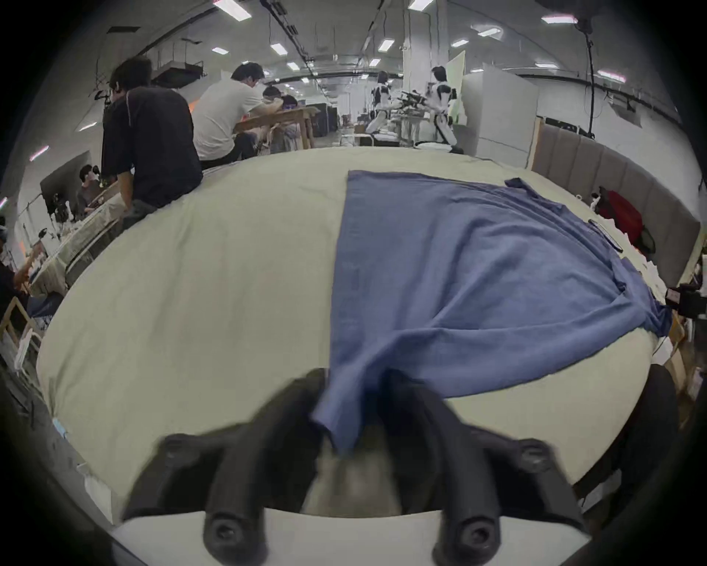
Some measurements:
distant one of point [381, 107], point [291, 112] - point [381, 107]
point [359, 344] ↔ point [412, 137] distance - 4.124 metres
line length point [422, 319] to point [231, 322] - 0.164 metres
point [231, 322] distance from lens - 0.158 metres
